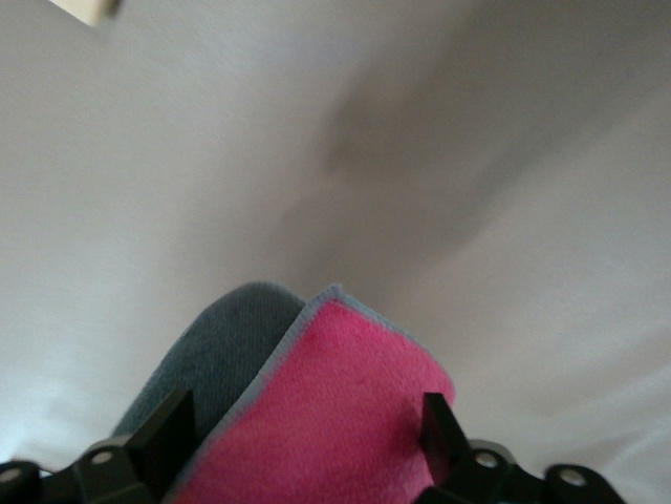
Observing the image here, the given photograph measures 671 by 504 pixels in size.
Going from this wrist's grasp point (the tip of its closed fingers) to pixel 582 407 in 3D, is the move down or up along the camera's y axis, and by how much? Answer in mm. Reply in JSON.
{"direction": "down", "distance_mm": 106}

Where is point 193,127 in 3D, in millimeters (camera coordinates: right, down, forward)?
(-95, -83, 265)

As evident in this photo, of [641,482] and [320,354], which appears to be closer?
[320,354]

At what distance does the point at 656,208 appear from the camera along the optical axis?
0.280 metres

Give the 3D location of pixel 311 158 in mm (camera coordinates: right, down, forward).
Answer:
(-18, -64, 273)

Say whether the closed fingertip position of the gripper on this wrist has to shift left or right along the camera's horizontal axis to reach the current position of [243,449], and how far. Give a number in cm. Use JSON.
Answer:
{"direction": "left", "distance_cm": 2.1}

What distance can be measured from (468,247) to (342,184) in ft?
0.359

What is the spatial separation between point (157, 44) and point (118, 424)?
0.672ft

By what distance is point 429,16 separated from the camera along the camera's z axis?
0.217 meters

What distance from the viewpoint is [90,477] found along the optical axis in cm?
9.7

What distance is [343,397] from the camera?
0.152 metres

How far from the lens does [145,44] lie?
9.24 inches

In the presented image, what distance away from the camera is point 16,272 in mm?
357

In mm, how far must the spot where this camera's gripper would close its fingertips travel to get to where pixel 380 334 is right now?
39

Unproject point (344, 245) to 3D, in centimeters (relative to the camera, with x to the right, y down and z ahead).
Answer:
(0.5, -0.7, 31.7)

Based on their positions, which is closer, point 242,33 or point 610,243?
point 242,33

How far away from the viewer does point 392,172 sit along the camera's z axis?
27.6 cm

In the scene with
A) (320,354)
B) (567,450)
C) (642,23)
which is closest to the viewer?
(320,354)

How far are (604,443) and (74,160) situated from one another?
0.612 m

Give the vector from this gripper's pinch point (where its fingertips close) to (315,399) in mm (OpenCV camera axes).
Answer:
(2, -6, -14)

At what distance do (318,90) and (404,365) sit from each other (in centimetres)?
17.0

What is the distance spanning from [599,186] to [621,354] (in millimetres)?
195

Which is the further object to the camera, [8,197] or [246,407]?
[8,197]

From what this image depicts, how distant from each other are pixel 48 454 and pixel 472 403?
1.980 feet

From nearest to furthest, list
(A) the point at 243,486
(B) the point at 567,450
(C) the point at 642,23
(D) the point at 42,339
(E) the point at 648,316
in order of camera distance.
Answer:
(A) the point at 243,486 → (C) the point at 642,23 → (E) the point at 648,316 → (D) the point at 42,339 → (B) the point at 567,450

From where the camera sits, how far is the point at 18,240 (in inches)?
13.15

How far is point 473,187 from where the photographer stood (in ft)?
0.917
